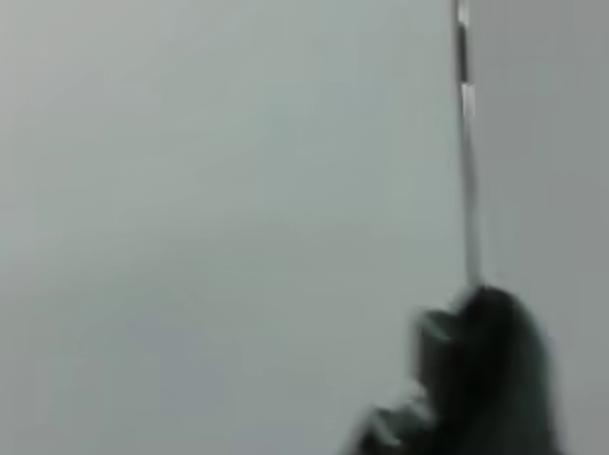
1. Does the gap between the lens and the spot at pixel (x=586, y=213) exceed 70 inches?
no
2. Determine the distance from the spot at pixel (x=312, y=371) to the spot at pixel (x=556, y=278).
approx. 6.3 inches
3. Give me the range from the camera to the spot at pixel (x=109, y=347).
approx. 30.6 inches
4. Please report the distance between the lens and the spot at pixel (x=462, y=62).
approx. 30.9 inches
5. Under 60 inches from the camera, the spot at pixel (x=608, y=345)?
yes
